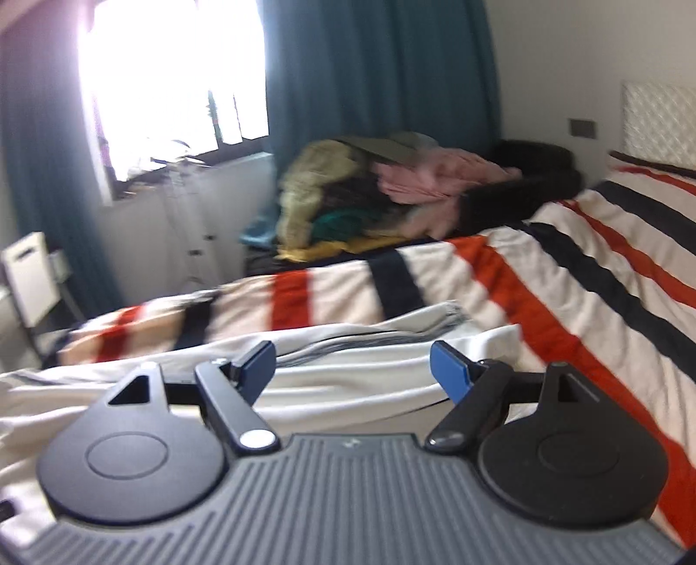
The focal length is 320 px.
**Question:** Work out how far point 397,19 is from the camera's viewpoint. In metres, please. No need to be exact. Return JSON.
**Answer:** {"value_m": 1.4}

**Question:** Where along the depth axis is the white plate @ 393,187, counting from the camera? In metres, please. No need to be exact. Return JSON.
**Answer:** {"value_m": null}

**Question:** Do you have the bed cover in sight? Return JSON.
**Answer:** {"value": true}

